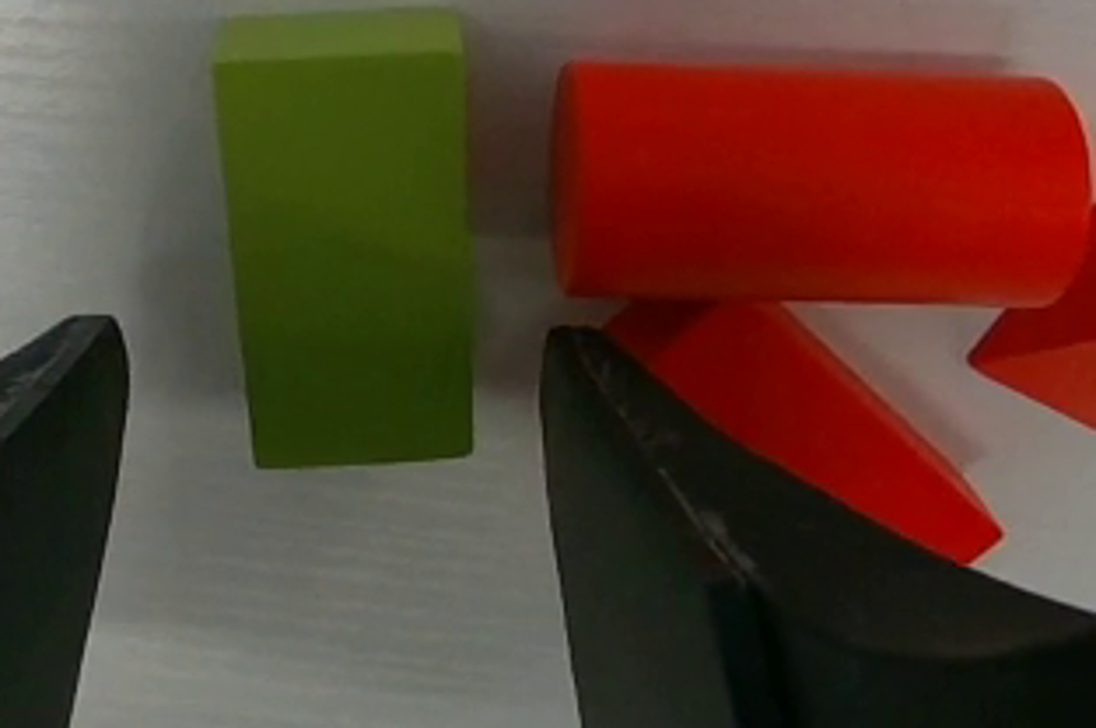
The lime-green block lies at roughly 13 cm from the camera.
The length of the lime-green block is about 5 cm.
The red wooden cylinder seen at column 702, row 176 and the lime-green block seen at column 337, row 103 are 4 cm apart.
